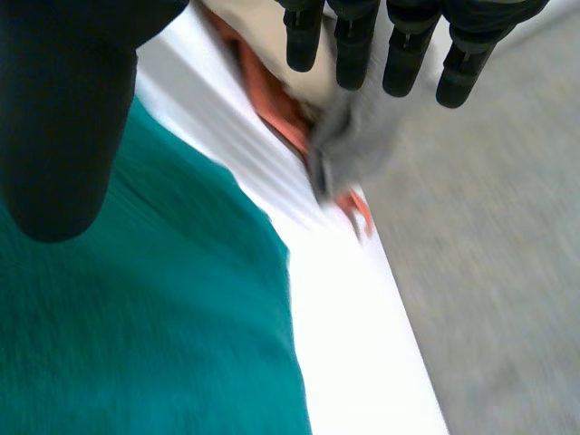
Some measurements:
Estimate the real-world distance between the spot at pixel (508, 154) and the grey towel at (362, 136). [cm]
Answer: Best guess: 39.5 cm.
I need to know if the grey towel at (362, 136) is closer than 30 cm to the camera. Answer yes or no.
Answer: no
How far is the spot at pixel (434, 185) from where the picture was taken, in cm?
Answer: Roughly 70.8 cm from the viewpoint.
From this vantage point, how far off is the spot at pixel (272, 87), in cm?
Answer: About 42.6 cm from the camera.
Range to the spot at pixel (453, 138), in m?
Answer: 0.730 m, roughly.
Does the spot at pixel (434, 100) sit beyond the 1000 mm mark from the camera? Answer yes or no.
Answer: no
